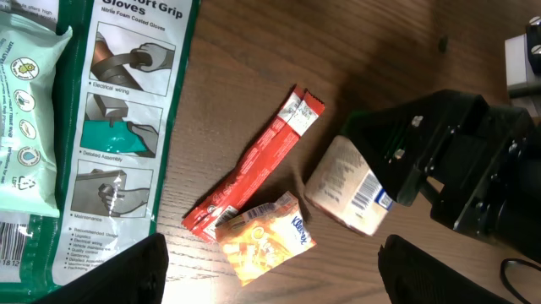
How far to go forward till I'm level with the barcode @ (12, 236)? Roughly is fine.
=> 7 centimeters
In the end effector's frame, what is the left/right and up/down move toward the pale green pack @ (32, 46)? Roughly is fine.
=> 14 centimeters to the left; 6 centimeters up
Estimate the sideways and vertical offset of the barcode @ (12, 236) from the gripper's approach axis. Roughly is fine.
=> 18 centimeters to the left; 6 centimeters down
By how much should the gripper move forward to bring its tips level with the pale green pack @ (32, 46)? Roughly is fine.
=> 10 centimeters
